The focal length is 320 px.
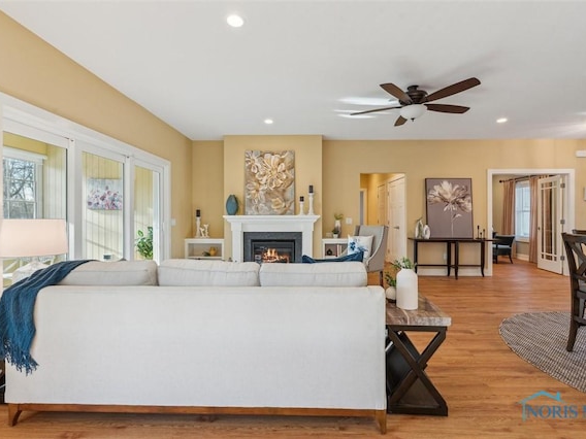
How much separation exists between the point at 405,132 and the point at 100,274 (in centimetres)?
512

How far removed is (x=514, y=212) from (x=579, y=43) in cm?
707

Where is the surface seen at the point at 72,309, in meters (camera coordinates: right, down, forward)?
(-1.15, 0.47, 1.70)

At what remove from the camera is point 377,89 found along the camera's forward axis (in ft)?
11.8

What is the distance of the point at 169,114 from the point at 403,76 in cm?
322

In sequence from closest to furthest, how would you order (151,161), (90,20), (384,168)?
(90,20), (151,161), (384,168)

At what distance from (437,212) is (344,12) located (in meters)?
4.70

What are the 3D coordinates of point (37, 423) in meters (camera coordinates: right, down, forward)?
(-1.41, 1.13, 1.81)

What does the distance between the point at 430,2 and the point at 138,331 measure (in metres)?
2.73

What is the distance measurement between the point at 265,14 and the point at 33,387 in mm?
2722

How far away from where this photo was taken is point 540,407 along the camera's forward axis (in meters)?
1.91

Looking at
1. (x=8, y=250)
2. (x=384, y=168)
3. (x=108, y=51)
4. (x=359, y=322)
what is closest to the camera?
(x=359, y=322)

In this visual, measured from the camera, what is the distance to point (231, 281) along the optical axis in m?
1.84

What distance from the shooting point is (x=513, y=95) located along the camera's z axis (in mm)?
3769

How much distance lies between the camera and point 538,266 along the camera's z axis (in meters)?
7.08

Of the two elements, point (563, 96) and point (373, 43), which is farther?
point (563, 96)

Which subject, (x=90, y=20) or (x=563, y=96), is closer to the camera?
(x=90, y=20)

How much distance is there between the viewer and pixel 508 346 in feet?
9.11

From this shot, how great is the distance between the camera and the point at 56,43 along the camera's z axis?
2.75 meters

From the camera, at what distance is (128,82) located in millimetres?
3521

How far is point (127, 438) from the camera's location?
168 centimetres

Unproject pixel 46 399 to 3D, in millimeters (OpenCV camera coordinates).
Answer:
(-1321, 969, 1756)

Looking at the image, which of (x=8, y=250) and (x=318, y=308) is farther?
(x=8, y=250)
